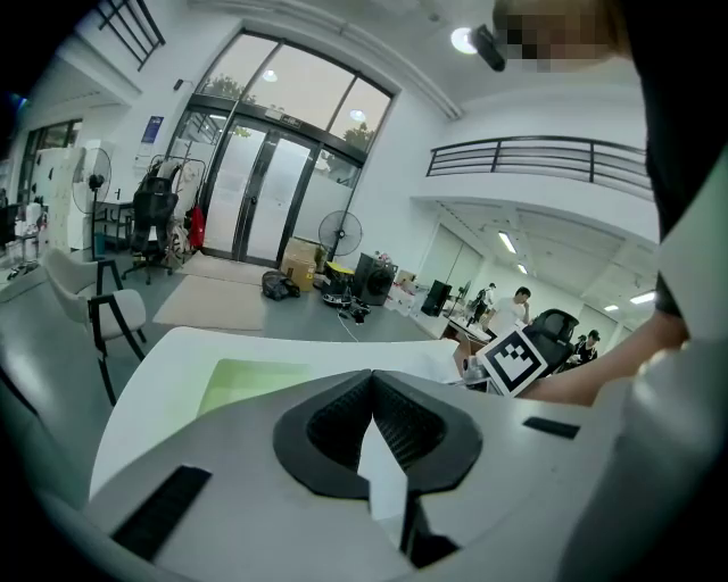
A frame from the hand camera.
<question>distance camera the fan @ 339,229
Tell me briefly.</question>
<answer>The camera sees the fan @ 339,229 at a depth of 290.9 centimeters.</answer>
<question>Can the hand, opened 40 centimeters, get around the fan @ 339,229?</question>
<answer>No</answer>
